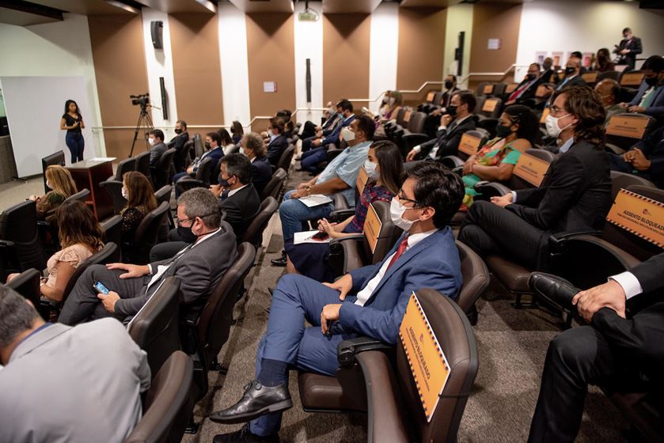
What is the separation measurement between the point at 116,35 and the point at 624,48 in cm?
1074

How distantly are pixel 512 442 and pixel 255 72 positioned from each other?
9.83m

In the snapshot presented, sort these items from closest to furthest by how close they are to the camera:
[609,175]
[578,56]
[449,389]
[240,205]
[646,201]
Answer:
[449,389]
[646,201]
[609,175]
[240,205]
[578,56]

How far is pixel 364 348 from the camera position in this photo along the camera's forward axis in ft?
4.65

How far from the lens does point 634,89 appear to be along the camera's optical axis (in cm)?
550

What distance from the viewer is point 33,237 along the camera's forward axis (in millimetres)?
3322

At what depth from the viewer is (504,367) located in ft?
7.32

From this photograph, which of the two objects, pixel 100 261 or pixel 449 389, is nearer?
pixel 449 389

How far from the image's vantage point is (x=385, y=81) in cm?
1015

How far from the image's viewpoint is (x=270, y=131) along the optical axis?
239 inches

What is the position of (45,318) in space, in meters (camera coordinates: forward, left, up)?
(2.36, 1.60, -0.54)

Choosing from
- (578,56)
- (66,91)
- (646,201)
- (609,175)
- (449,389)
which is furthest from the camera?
(66,91)

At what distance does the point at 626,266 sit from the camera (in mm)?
1657

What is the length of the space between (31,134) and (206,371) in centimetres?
886

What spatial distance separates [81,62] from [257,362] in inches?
438

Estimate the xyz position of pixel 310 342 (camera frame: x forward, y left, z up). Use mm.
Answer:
(1665, 84, -476)

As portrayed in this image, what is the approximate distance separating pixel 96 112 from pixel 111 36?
6.07ft

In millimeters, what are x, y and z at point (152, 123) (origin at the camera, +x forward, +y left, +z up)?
(10359, 4405, 2396)

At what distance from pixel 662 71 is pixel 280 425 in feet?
15.5

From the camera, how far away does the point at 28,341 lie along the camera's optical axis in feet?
3.47

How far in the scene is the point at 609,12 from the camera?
982cm

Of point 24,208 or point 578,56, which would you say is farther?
point 578,56

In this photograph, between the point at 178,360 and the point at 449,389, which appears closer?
the point at 449,389
